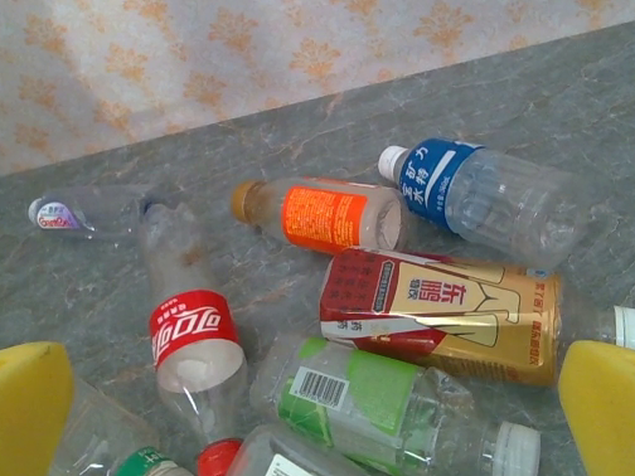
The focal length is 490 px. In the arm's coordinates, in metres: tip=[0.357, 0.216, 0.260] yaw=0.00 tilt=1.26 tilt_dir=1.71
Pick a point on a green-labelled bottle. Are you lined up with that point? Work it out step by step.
Green-labelled bottle: pixel (359, 393)
Spot straight below the gripper: below the image
Offset right in the image ≈ -0.047 m
Offset up in the image ≈ 0.066 m
Image right, in the arm's axes = (cos(yaw), sin(yaw)) = (cos(0.00), sin(0.00)) = (1.000, 0.000)
Image up, in the arm's axes = (-sin(yaw), cos(yaw)) = (0.000, 1.000)
Move = offset right × image right + offset up × image up = -0.047 × (1.000, 0.000) + 0.066 × (0.000, 1.000) = (-0.047, 0.066) m
Target = tip + move = (0.357, 0.216) + (-0.047, 0.066) = (0.310, 0.282) m
Distance to move = √((-0.047)² + 0.066²) = 0.081 m
Lined up (within 0.02 m)? 0.081 ≥ 0.02, so no
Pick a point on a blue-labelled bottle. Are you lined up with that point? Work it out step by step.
Blue-labelled bottle: pixel (460, 192)
Spot straight below the gripper: below the image
Offset right in the image ≈ 0.033 m
Offset up in the image ≈ 0.189 m
Image right, in the arm's axes = (cos(yaw), sin(yaw)) = (cos(0.00), sin(0.00)) = (1.000, 0.000)
Image up, in the arm's axes = (-sin(yaw), cos(yaw)) = (0.000, 1.000)
Move = offset right × image right + offset up × image up = 0.033 × (1.000, 0.000) + 0.189 × (0.000, 1.000) = (0.033, 0.189) m
Target = tip + move = (0.357, 0.216) + (0.033, 0.189) = (0.390, 0.405) m
Distance to move = √(0.033² + 0.189²) = 0.192 m
Lined up (within 0.02 m)? 0.192 ≥ 0.02, so no
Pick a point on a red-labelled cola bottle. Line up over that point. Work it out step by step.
Red-labelled cola bottle: pixel (193, 330)
Spot straight below the gripper: below the image
Offset right in the image ≈ -0.163 m
Offset up in the image ≈ 0.124 m
Image right, in the arm's axes = (cos(yaw), sin(yaw)) = (cos(0.00), sin(0.00)) = (1.000, 0.000)
Image up, in the arm's axes = (-sin(yaw), cos(yaw)) = (0.000, 1.000)
Move = offset right × image right + offset up × image up = -0.163 × (1.000, 0.000) + 0.124 × (0.000, 1.000) = (-0.163, 0.124) m
Target = tip + move = (0.357, 0.216) + (-0.163, 0.124) = (0.194, 0.340) m
Distance to move = √((-0.163)² + 0.124²) = 0.205 m
Already lined up (within 0.02 m)? 0.205 ≥ 0.02, so no
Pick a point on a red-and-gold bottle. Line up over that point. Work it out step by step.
Red-and-gold bottle: pixel (449, 302)
Spot straight below the gripper: below the image
Offset right in the image ≈ 0.011 m
Offset up in the image ≈ 0.107 m
Image right, in the arm's axes = (cos(yaw), sin(yaw)) = (cos(0.00), sin(0.00)) = (1.000, 0.000)
Image up, in the arm's axes = (-sin(yaw), cos(yaw)) = (0.000, 1.000)
Move = offset right × image right + offset up × image up = 0.011 × (1.000, 0.000) + 0.107 × (0.000, 1.000) = (0.011, 0.107) m
Target = tip + move = (0.357, 0.216) + (0.011, 0.107) = (0.368, 0.323) m
Distance to move = √(0.011² + 0.107²) = 0.108 m
Already lined up (within 0.02 m)? 0.108 ≥ 0.02, so no
